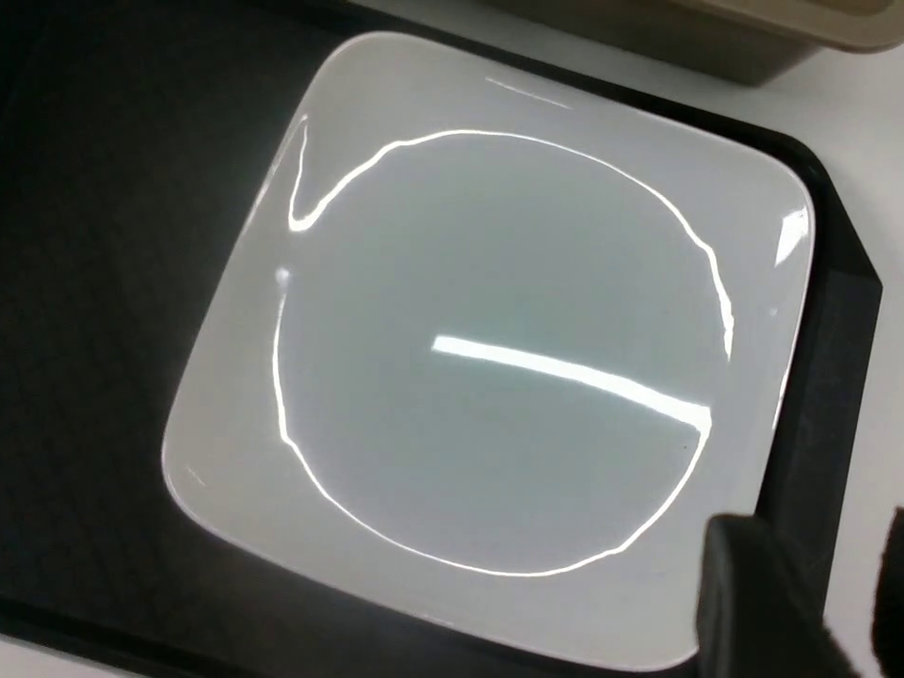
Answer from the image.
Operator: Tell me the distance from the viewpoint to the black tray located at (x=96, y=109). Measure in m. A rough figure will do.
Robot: 0.39 meters
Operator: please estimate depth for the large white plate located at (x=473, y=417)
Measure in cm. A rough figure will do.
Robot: 36 centimeters
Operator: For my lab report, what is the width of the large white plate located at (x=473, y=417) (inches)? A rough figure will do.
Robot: 9 inches
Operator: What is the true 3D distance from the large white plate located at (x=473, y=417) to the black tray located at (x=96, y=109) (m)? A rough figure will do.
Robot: 0.22 meters
